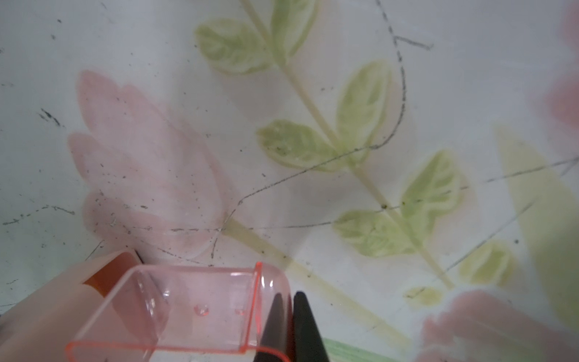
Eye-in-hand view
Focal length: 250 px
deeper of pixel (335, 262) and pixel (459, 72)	pixel (335, 262)
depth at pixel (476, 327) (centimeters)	11
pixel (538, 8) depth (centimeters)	7
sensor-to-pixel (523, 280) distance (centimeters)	10
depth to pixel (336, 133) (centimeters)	10
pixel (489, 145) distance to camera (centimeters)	9
